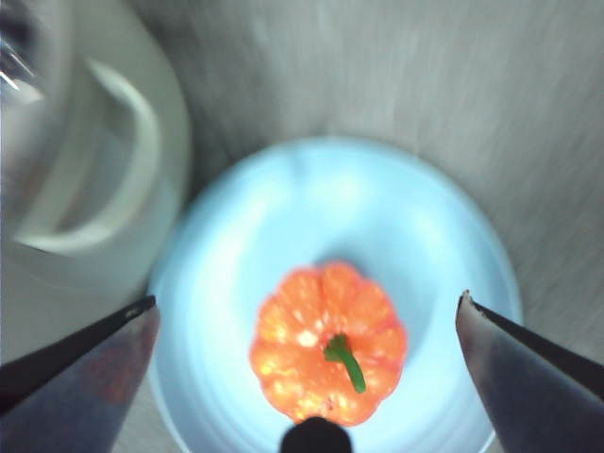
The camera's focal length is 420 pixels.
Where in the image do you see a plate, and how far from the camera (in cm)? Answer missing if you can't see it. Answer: [330, 208], 26.5cm
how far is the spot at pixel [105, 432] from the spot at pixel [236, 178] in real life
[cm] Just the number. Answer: 17.1
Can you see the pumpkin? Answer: Yes.
